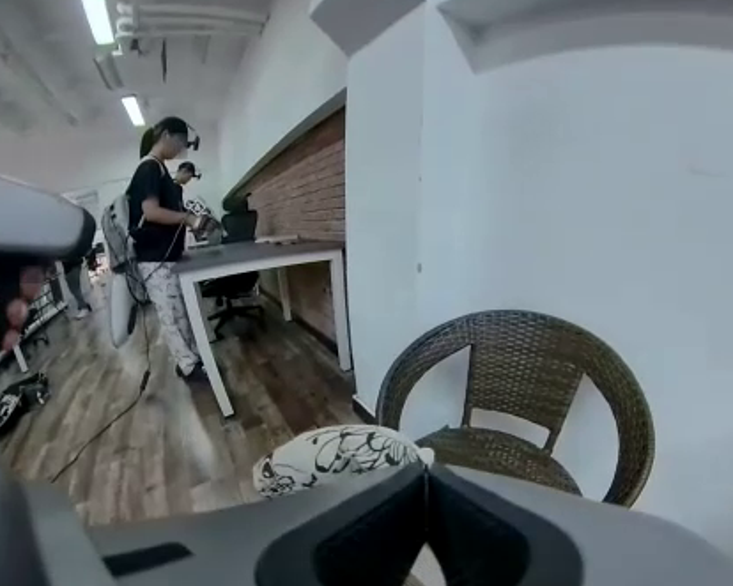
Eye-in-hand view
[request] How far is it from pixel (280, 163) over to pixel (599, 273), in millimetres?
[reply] It comes to 2387mm.
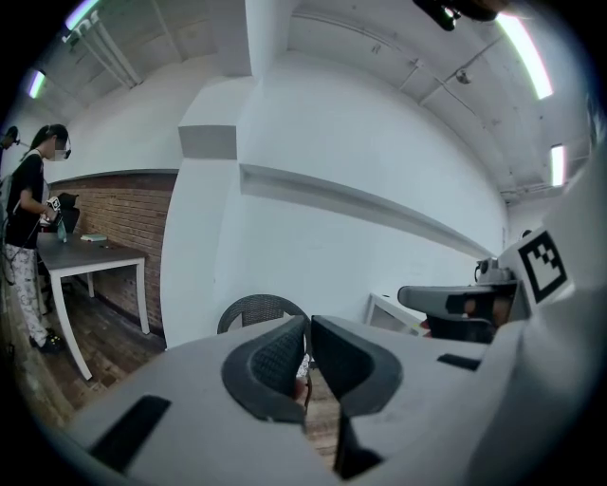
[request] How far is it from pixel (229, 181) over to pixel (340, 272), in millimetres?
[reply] It comes to 971mm.
